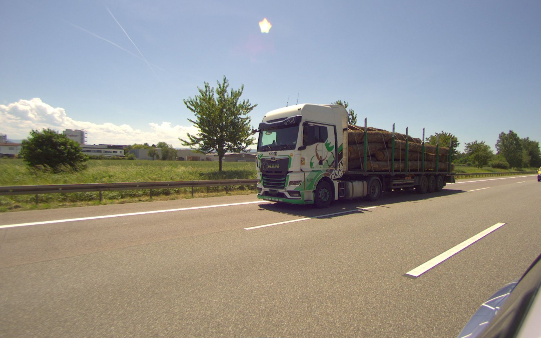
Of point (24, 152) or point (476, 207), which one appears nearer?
point (476, 207)

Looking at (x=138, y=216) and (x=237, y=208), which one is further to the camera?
(x=237, y=208)

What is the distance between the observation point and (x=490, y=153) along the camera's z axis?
226 feet

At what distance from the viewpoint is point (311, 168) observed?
969 cm

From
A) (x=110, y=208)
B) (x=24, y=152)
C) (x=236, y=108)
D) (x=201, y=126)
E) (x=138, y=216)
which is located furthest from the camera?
(x=236, y=108)

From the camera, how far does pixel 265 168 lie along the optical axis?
11.2 m

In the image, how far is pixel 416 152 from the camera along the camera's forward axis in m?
15.6

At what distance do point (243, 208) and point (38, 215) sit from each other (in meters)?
6.14

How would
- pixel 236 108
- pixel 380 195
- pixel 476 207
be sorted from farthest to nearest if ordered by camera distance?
pixel 236 108 → pixel 380 195 → pixel 476 207

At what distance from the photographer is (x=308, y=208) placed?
1006 centimetres

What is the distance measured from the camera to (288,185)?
10191 millimetres

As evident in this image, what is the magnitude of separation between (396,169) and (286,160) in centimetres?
668

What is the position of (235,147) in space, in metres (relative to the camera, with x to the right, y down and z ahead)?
(-2.53, -1.38, 22.29)

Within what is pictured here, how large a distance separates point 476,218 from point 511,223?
0.82 meters

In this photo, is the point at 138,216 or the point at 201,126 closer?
the point at 138,216

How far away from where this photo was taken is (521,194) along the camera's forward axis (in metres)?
15.4

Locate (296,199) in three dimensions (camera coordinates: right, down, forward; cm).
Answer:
(104, 113, 982)

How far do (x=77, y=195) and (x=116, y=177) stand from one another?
2.55 meters

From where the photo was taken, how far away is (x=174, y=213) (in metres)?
8.77

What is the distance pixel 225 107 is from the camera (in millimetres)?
20349

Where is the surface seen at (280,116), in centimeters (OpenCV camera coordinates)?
(54, -185, 1087)

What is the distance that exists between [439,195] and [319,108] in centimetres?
925

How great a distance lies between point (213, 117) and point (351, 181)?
38.8 ft
